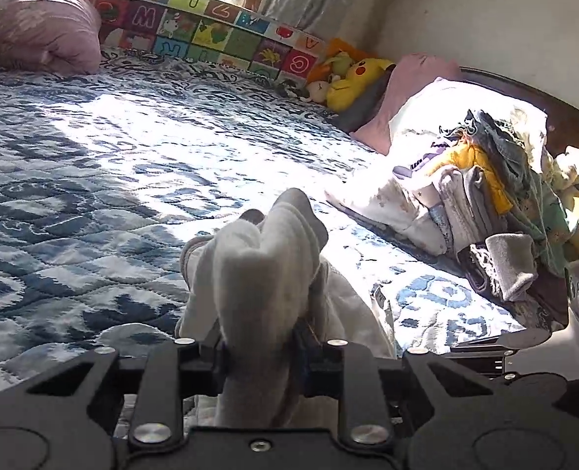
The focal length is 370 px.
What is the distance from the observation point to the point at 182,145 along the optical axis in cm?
68.8

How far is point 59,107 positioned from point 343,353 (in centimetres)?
82.6

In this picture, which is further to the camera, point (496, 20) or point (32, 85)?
point (496, 20)

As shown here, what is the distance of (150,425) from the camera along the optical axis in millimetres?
59

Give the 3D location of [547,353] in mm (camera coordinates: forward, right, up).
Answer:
(197, 179, -79)

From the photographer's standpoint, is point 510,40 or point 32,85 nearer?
point 32,85

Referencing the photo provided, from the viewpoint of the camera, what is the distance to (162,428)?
0.059m

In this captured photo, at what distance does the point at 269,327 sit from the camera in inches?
4.86

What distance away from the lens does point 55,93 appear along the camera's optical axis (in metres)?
0.742

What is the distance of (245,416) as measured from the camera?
121 millimetres

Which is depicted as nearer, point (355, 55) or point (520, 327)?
point (520, 327)

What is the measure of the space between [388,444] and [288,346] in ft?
0.238

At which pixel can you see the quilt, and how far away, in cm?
(14, 200), 32.7 cm

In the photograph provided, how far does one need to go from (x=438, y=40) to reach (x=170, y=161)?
5.348 feet

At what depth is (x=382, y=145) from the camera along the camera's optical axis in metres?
1.465

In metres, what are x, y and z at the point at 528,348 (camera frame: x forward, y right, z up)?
(0.219, 0.178, -0.081)

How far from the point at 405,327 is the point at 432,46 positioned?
170.7cm

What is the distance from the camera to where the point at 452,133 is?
0.783m
